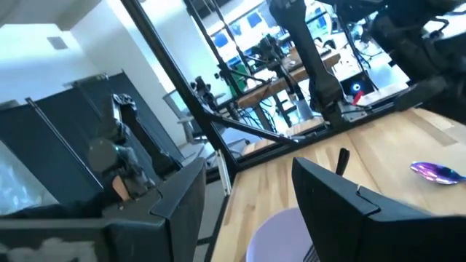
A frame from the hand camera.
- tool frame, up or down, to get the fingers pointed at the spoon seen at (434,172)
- Down.
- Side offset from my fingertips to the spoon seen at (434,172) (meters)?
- 0.335 meters right.
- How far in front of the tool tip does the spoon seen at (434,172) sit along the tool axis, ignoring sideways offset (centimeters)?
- About 25.4 centimeters.
